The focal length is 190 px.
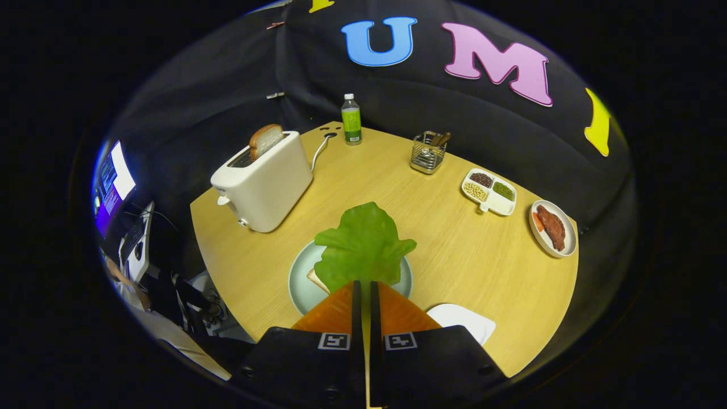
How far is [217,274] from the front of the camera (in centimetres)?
29.3

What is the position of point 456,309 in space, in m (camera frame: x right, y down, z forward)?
(0.144, 0.184, 0.241)

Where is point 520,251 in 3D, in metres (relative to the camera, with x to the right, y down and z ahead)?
(0.335, 0.101, 0.301)

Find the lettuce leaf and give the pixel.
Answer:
[364,247]

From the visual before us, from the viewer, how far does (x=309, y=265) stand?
11.62 inches

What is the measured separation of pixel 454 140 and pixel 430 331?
26.35 inches

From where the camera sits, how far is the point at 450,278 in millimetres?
291

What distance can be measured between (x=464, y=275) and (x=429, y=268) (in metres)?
0.070

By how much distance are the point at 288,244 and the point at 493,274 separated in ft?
1.357

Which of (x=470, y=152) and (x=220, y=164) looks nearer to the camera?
(x=470, y=152)

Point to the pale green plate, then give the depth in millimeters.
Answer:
(302, 278), 276 millimeters

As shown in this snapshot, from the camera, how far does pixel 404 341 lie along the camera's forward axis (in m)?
0.062

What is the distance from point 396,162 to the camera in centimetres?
54.8

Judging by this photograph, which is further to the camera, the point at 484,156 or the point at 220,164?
the point at 220,164

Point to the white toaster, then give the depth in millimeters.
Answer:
(263, 186), 296 millimeters

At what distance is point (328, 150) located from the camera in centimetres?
62.3

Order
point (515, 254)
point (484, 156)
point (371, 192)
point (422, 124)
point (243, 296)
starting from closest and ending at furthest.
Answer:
point (243, 296) < point (515, 254) < point (371, 192) < point (484, 156) < point (422, 124)

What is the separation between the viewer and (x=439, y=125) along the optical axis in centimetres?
55.6

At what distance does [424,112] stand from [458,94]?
0.156m

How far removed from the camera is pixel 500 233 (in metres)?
0.343
